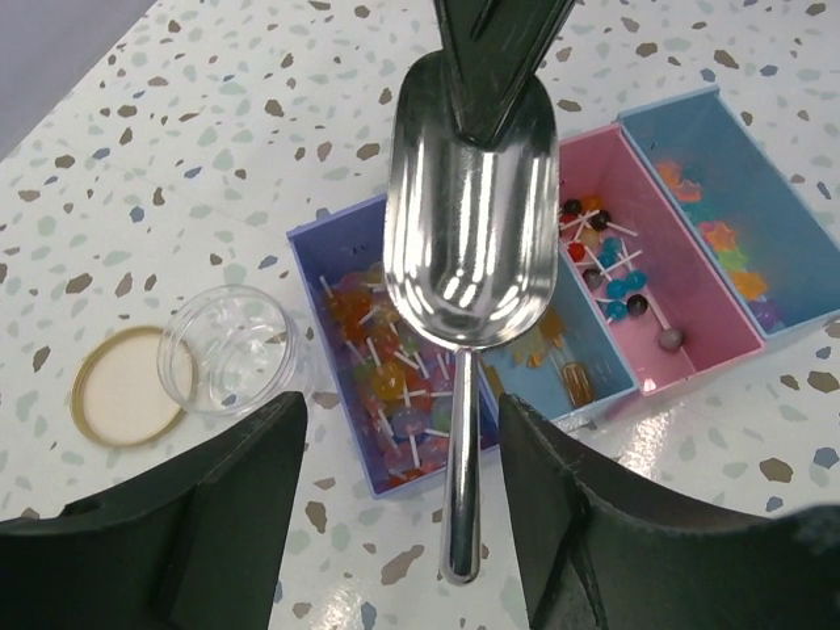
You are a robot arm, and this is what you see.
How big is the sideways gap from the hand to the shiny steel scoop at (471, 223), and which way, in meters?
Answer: Should be 0.023 meters right.
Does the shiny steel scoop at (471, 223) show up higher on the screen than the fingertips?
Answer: Yes.
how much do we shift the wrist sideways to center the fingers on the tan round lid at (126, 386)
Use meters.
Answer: My estimate is 0.204 meters left.
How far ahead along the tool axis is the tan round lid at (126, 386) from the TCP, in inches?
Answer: Approx. 4.9 inches.
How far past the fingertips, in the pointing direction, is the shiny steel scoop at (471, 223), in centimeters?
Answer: 5.9 centimeters ahead.
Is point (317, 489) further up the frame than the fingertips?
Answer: No.
